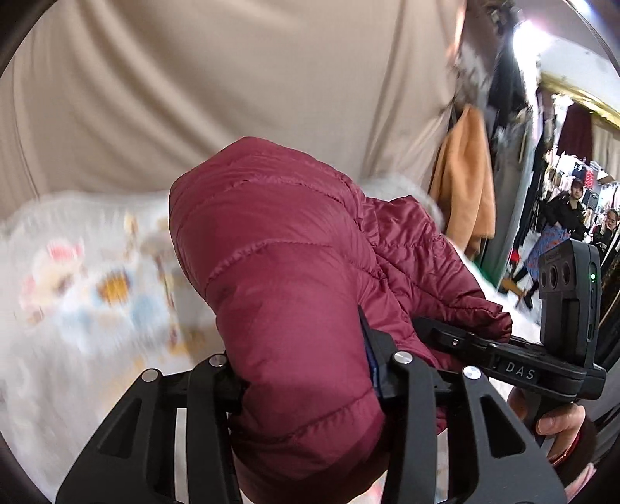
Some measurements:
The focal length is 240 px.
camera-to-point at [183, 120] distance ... 393 mm
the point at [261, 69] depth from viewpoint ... 392 mm
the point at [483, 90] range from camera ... 690 mm
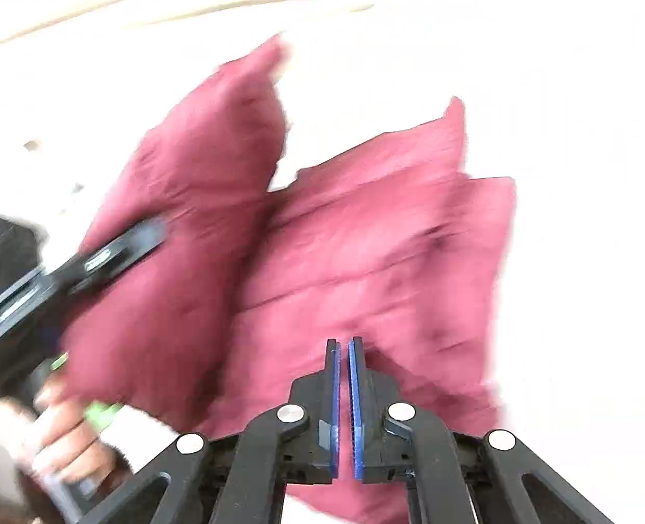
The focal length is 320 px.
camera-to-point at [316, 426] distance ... 78 mm
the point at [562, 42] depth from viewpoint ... 175 mm
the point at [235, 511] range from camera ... 46 mm
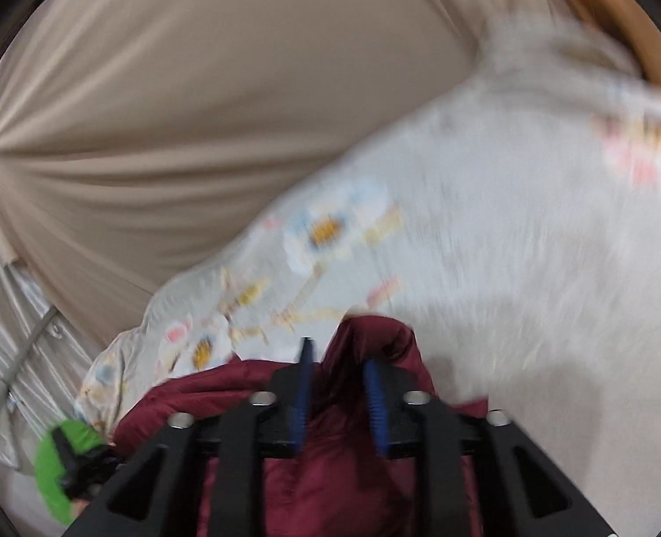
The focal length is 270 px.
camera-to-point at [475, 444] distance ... 62 mm
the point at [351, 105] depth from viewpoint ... 422 mm
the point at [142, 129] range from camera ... 372 mm
